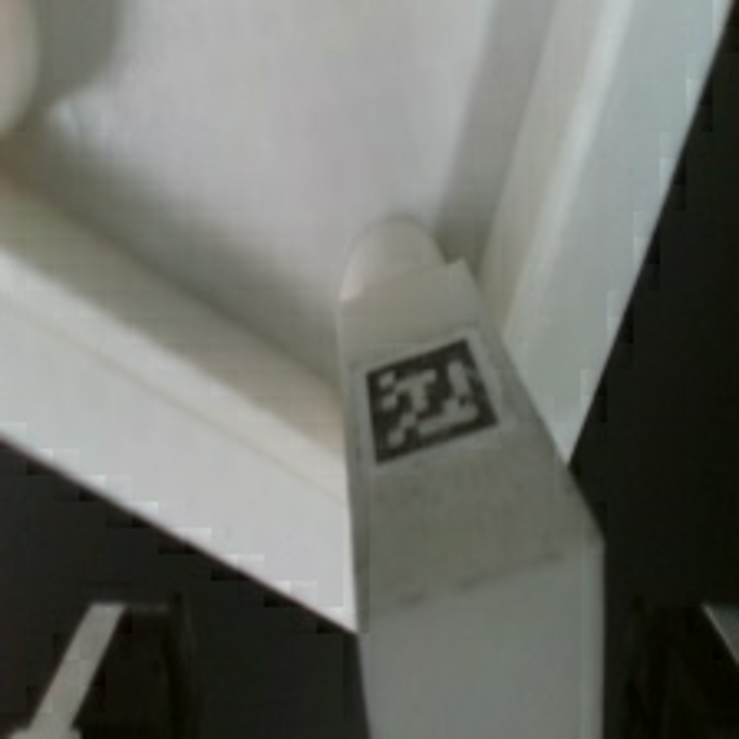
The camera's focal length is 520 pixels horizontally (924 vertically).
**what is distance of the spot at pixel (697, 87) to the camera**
The camera is 0.118 meters from the spot at pixel (697, 87).

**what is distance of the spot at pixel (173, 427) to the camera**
The camera is 0.125 meters from the spot at pixel (173, 427).

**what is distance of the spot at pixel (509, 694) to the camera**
The camera is 0.066 meters from the spot at pixel (509, 694).

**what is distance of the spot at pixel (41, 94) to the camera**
The camera is 0.130 meters from the spot at pixel (41, 94).

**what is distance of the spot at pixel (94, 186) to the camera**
The camera is 0.137 meters from the spot at pixel (94, 186).

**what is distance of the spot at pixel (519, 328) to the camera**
The camera is 0.128 meters from the spot at pixel (519, 328).

